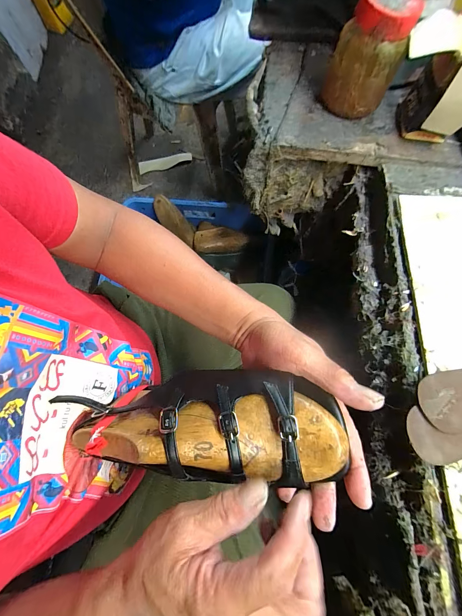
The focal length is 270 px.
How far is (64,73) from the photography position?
4.495 feet

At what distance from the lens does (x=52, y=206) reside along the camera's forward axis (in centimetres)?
23.8

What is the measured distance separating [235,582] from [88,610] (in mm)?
125

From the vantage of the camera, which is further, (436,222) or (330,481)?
(436,222)

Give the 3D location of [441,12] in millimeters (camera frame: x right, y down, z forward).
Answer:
(240, -340, 328)

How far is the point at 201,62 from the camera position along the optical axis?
2.302 feet

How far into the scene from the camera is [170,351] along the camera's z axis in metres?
0.458

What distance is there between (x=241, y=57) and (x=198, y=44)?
0.117 meters

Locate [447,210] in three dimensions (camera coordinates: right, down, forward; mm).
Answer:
(263, -120, 349)

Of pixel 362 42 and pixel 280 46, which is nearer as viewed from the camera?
pixel 362 42

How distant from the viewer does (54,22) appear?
1346mm

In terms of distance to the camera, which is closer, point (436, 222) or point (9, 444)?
point (9, 444)

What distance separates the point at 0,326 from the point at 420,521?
39.8cm

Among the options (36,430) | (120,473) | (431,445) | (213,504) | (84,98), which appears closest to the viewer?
(213,504)

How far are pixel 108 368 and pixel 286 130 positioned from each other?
0.396m

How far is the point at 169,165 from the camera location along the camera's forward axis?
1.233 meters

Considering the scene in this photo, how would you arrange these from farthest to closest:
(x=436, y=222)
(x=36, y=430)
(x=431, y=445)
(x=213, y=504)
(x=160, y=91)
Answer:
(x=160, y=91), (x=436, y=222), (x=431, y=445), (x=36, y=430), (x=213, y=504)

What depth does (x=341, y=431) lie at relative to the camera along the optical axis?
213mm

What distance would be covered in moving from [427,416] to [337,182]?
14.09 inches

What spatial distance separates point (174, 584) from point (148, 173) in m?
1.368

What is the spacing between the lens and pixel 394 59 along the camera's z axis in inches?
13.01

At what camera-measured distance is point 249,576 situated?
0.157 metres

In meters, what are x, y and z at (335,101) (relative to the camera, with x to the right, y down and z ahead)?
(0.141, -0.283, 0.381)
